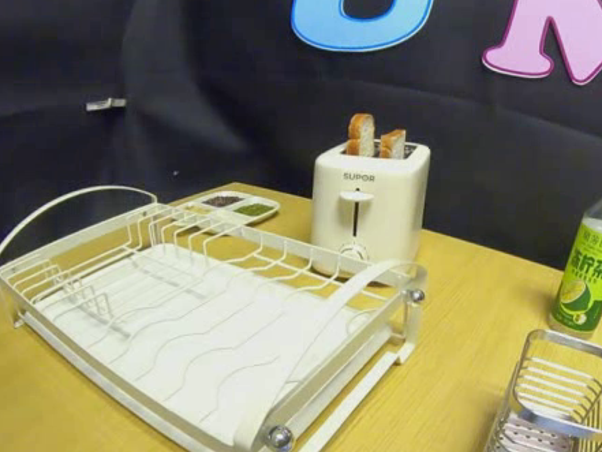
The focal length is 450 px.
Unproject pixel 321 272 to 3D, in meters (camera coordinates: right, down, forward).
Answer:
(0.025, 0.064, 0.539)

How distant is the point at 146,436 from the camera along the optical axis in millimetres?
305

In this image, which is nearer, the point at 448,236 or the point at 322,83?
the point at 448,236

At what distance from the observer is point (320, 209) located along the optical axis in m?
0.515

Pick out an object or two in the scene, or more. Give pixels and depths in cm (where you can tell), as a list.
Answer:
- small tray (238,208): 75.2 cm
- wire basket (552,417)
- white toaster (369,197): 47.8 cm
- green bottle (595,257): 38.2 cm
- white dish rack (198,328): 43.2 cm

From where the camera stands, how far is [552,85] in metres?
0.605

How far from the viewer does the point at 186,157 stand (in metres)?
1.045

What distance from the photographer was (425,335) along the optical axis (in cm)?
43.3

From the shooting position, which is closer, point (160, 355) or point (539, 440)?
point (539, 440)

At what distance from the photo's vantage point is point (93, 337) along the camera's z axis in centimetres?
42.0

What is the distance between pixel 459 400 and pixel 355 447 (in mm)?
106

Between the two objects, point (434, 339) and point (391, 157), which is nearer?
point (434, 339)

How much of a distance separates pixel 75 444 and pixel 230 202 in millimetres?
542

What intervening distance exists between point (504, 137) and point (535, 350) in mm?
430

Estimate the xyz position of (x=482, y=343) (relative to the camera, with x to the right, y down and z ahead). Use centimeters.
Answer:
(18.4, 13.5, 41.3)

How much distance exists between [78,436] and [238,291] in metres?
0.251

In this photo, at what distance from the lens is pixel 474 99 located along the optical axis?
679mm

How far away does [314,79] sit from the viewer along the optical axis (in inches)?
32.48
